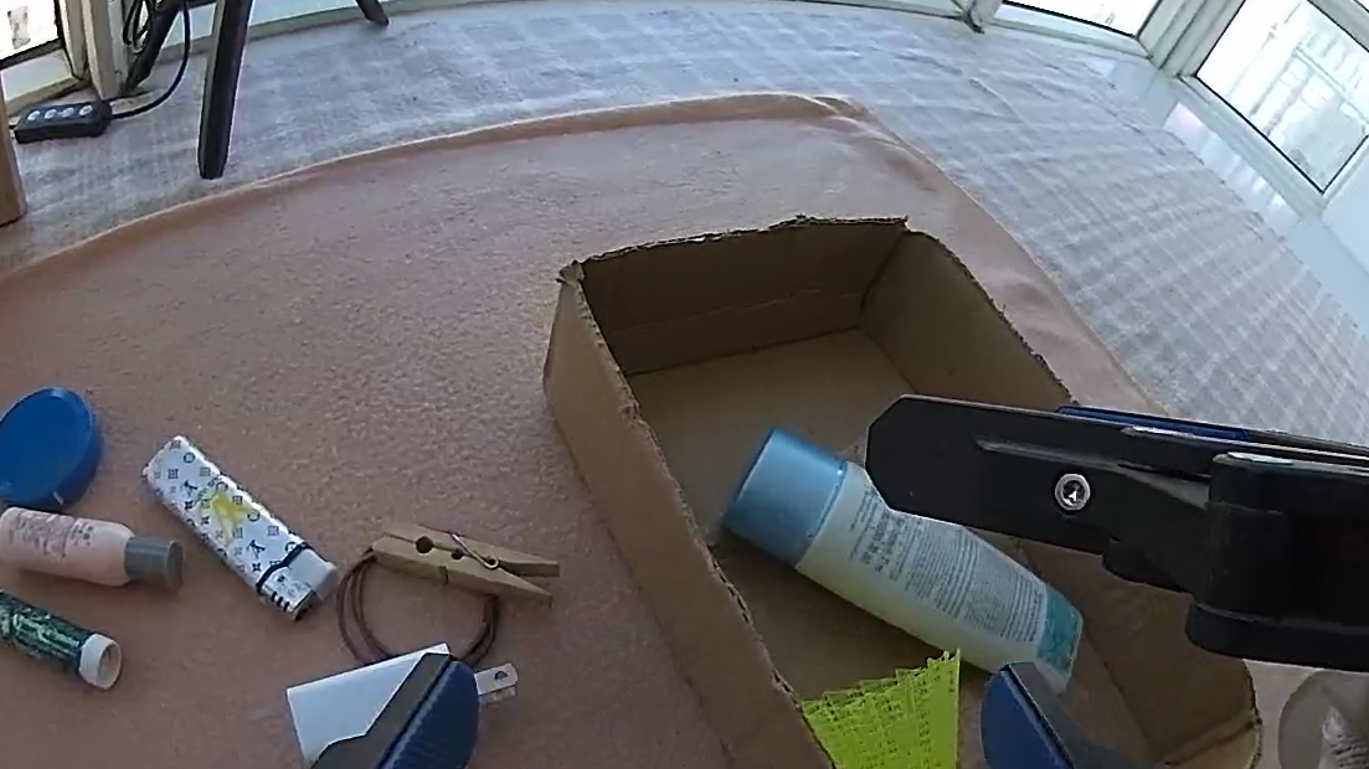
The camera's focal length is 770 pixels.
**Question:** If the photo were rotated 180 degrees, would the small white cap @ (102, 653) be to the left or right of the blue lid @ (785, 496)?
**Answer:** right

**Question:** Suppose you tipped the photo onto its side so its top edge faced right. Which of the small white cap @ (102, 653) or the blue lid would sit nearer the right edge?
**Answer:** the blue lid

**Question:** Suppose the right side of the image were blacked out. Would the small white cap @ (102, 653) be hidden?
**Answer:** no

